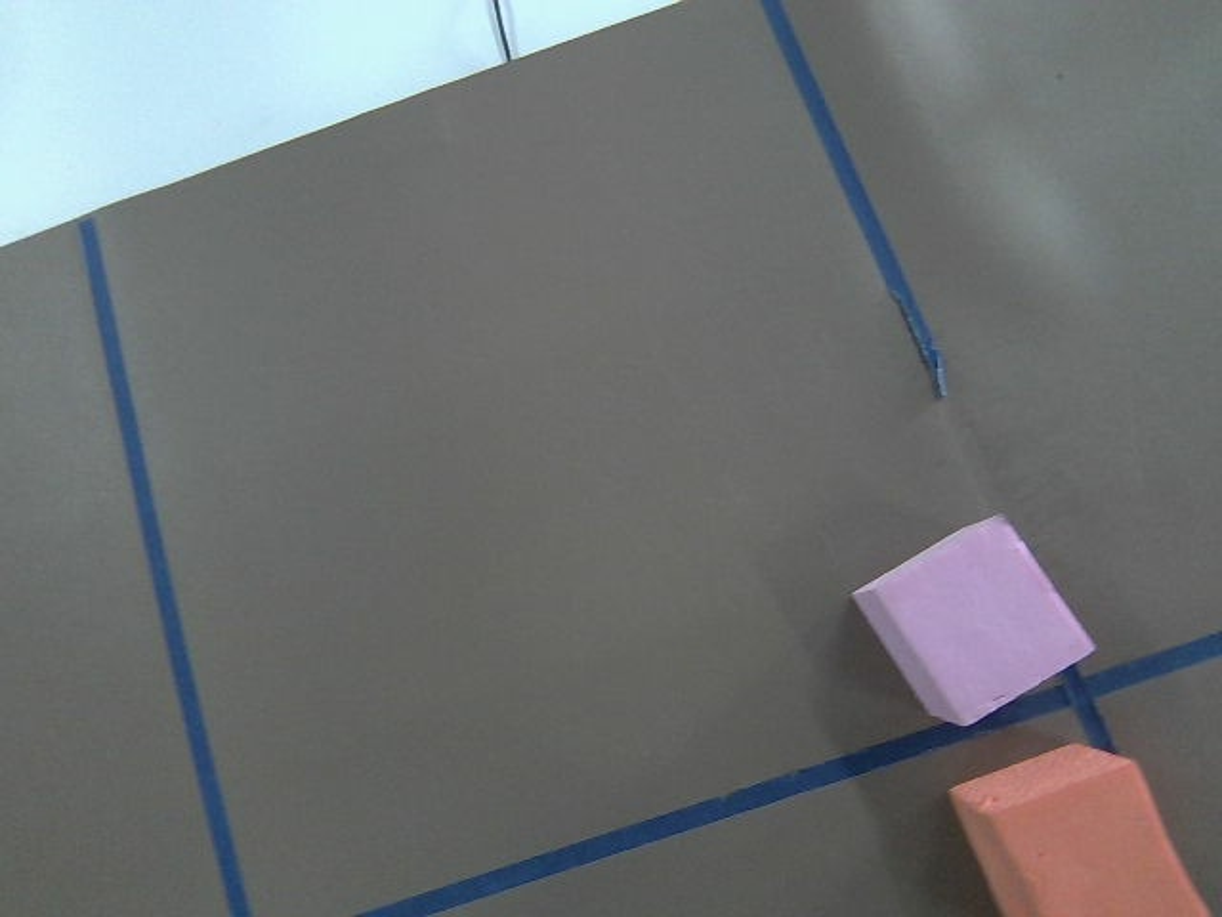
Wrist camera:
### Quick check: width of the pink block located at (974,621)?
About 7.1 cm.

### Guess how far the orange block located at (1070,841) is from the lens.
That's 33.6 cm.

